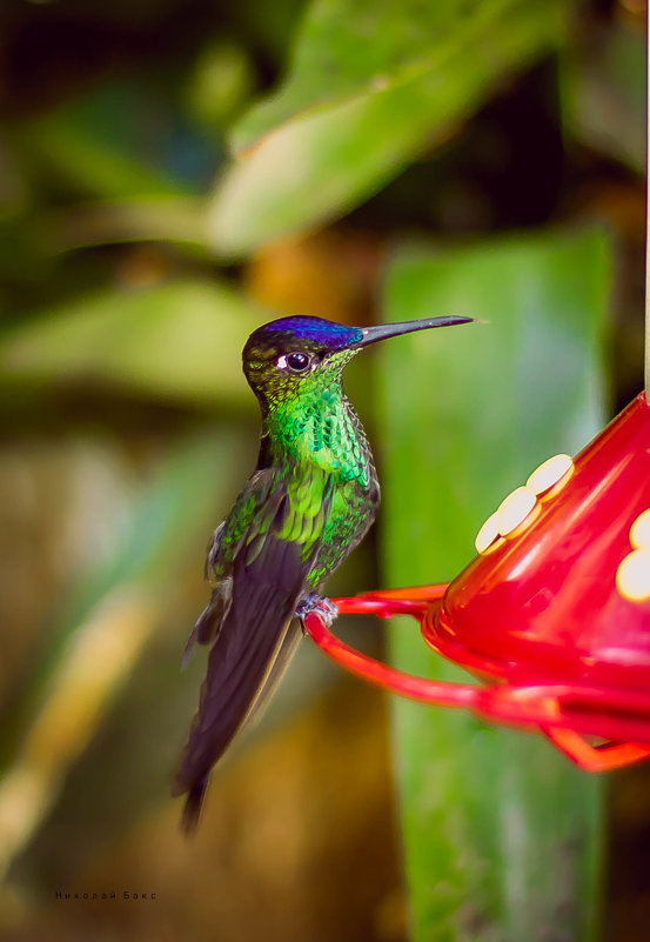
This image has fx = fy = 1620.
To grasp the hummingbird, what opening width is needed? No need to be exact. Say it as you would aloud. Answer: two centimetres
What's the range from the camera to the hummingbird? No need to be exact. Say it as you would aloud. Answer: twenty-eight centimetres
